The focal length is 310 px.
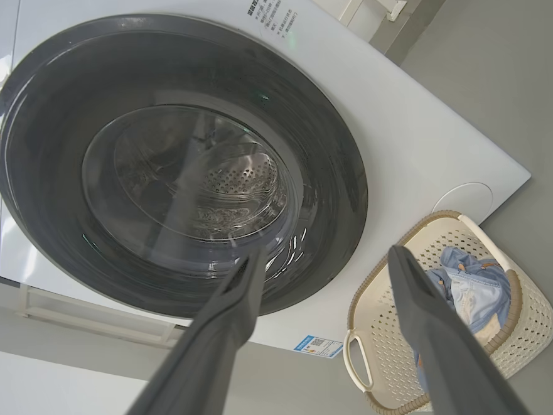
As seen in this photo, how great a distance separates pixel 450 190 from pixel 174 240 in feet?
1.479

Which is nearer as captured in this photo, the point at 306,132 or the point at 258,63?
the point at 258,63

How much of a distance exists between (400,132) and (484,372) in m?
0.381

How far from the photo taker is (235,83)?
330 mm

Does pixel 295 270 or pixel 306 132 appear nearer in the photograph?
pixel 306 132

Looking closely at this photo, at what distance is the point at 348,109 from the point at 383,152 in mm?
82

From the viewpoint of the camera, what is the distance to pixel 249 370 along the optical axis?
3.824ft

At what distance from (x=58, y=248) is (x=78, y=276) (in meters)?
0.056

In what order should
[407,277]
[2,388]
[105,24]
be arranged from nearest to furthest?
[407,277]
[105,24]
[2,388]

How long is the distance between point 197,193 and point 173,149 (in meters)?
0.085

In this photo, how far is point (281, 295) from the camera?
1.732 feet

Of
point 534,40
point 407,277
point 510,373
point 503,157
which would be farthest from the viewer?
point 534,40

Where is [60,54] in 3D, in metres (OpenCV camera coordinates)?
(-0.200, -0.142, 0.303)

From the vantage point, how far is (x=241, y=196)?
51.1 cm

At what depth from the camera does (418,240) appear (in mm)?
483

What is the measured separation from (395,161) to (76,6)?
40.0 cm

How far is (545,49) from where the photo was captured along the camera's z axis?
0.508m

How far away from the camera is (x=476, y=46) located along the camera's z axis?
2.270ft

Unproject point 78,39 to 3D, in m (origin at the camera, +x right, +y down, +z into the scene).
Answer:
(-0.179, -0.153, 0.294)

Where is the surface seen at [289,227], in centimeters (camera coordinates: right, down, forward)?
(2.2, 3.2, 49.0)

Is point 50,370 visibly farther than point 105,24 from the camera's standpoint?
Yes

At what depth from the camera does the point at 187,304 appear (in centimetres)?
54.7

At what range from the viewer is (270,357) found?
3.466 ft
